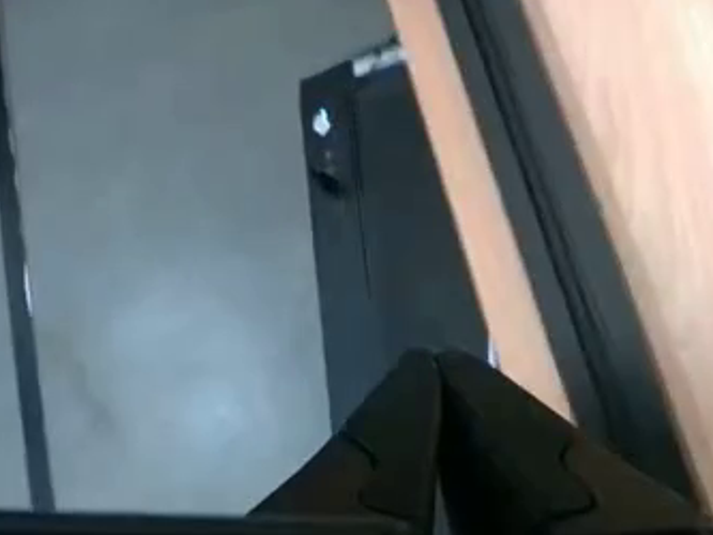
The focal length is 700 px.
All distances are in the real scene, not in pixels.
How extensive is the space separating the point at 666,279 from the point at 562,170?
1.46 inches

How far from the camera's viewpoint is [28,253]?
5.375ft

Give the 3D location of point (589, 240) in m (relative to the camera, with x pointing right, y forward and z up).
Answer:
(0.057, 0.168, 0.007)

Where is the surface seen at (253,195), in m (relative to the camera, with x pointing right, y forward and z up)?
(-0.202, 1.360, 0.141)

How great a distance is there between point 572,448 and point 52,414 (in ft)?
5.35

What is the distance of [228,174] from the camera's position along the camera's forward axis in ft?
4.59

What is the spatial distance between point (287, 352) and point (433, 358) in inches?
46.60

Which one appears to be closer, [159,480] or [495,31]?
[495,31]

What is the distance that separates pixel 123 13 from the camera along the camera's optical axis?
1.63 meters

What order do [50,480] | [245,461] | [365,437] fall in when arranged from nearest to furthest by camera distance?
[365,437] → [245,461] → [50,480]

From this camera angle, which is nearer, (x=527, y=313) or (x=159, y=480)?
(x=527, y=313)

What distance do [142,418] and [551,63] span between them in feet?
4.42

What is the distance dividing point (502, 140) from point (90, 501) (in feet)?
4.81

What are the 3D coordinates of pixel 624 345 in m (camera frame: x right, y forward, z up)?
(0.062, 0.160, -0.018)

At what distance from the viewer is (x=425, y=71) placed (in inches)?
7.84

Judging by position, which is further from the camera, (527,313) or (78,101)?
(78,101)

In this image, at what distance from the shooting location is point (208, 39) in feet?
4.88

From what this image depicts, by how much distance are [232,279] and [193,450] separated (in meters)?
0.34

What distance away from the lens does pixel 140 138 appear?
60.23 inches

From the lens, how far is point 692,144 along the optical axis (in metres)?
0.17

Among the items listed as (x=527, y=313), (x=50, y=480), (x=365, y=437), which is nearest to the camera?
(x=365, y=437)

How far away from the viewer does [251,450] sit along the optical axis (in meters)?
1.27

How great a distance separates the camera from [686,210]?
0.559 ft
